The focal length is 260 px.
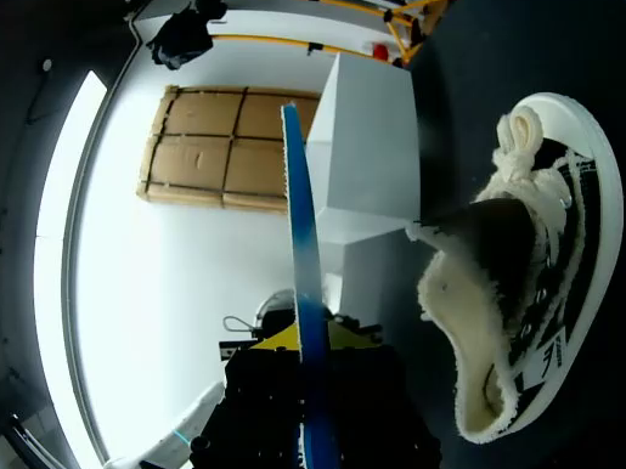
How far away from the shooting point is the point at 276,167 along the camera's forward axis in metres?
1.42

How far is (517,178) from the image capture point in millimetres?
105

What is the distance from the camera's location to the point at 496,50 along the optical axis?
17.6cm

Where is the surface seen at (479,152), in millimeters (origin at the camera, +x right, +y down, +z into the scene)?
(182, -89, 229)

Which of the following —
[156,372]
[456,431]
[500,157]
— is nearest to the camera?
[500,157]

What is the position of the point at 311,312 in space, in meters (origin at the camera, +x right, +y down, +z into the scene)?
(0.000, 0.026, 0.083)

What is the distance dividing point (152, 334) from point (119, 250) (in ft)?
1.92

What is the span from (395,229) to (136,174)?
169.6 centimetres

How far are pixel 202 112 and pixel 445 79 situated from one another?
5.062 feet

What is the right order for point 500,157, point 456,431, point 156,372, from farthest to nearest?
point 156,372
point 456,431
point 500,157

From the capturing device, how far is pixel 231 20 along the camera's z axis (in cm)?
142.1

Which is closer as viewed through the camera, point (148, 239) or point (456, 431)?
point (456, 431)

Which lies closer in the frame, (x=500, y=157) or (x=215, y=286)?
(x=500, y=157)

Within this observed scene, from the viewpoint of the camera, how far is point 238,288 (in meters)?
1.46

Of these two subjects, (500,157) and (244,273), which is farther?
(244,273)

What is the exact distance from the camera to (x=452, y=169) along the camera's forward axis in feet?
0.92

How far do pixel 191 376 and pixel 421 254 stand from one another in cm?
164.9

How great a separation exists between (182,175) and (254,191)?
18.12 inches

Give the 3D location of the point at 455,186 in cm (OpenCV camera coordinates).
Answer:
(17.1, -5.8, 27.4)

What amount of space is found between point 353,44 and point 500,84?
2.06 m

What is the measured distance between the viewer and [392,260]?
42.8 cm

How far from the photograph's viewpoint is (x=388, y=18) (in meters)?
1.30

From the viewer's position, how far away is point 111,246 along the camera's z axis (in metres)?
1.34
